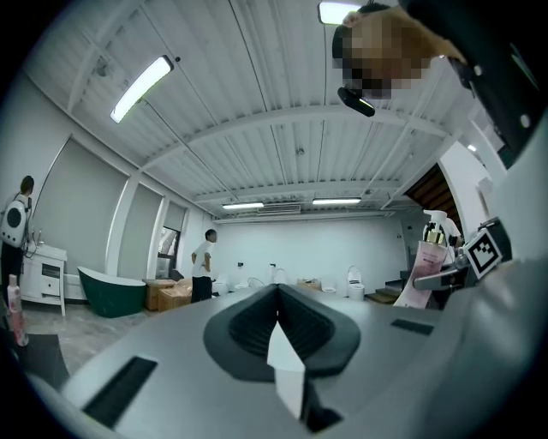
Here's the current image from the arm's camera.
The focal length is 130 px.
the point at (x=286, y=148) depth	2.02 metres
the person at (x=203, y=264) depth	1.91 metres
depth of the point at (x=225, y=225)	4.88 metres
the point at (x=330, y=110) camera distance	1.21 metres
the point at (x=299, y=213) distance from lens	4.13 metres
